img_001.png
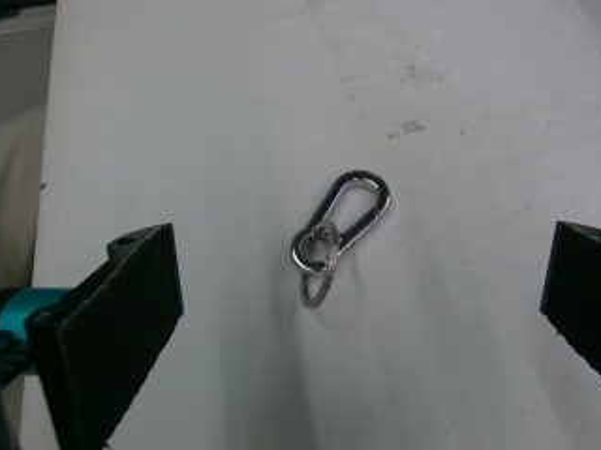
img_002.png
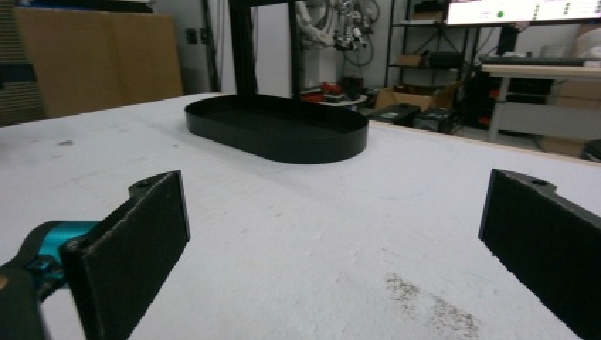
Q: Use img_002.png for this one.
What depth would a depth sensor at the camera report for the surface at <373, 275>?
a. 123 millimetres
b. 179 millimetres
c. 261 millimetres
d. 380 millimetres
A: b. 179 millimetres
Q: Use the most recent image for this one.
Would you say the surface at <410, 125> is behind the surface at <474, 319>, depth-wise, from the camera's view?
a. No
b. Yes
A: b. Yes
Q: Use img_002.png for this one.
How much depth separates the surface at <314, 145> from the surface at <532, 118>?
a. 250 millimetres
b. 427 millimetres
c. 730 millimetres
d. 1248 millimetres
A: d. 1248 millimetres
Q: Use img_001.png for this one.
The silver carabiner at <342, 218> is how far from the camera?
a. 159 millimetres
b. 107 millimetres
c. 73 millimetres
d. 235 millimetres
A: a. 159 millimetres
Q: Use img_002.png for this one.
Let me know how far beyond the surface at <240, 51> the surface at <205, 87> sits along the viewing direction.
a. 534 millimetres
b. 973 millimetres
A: b. 973 millimetres
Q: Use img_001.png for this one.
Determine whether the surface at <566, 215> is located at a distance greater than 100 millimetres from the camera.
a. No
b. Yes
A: b. Yes
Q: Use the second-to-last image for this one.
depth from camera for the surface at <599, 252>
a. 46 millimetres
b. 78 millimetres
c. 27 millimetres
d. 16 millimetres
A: b. 78 millimetres
